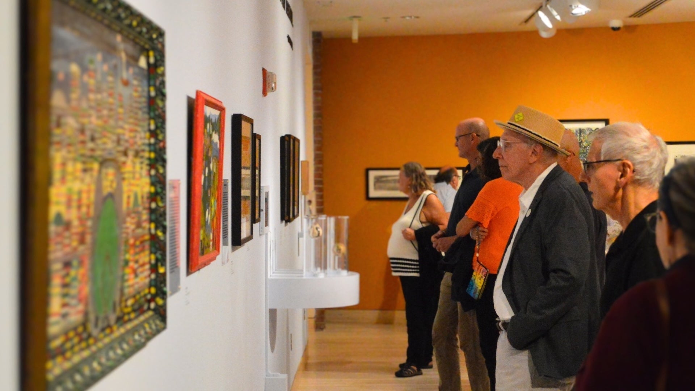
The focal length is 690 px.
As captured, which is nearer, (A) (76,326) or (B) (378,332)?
(A) (76,326)

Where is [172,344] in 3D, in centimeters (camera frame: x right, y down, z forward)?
(-46, 39, 182)

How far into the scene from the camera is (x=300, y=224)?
581 cm

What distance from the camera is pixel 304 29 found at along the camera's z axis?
6633mm

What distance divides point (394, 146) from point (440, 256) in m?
2.63

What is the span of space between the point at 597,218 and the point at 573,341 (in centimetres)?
91

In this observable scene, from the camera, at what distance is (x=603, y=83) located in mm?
7715

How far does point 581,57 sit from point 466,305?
16.2ft

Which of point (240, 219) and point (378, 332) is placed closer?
point (240, 219)

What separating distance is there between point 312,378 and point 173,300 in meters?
3.86

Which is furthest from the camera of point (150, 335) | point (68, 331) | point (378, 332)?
point (378, 332)

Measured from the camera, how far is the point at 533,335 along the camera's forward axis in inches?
98.8

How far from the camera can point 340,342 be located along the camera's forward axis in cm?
693

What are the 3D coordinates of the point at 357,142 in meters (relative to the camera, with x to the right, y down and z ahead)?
(0.12, -0.62, 8.02)

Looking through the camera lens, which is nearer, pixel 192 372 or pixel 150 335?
pixel 150 335

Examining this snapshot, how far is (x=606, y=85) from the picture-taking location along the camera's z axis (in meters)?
7.71

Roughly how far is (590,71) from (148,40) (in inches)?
277

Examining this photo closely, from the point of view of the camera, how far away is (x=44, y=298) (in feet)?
3.29

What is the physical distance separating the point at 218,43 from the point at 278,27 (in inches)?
76.8

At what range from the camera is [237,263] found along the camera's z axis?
283 centimetres

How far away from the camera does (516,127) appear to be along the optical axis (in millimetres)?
2822

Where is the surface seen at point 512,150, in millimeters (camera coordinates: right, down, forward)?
(680, -186, 2836)

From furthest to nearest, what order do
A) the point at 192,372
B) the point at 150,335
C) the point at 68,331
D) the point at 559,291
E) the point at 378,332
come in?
the point at 378,332
the point at 559,291
the point at 192,372
the point at 150,335
the point at 68,331
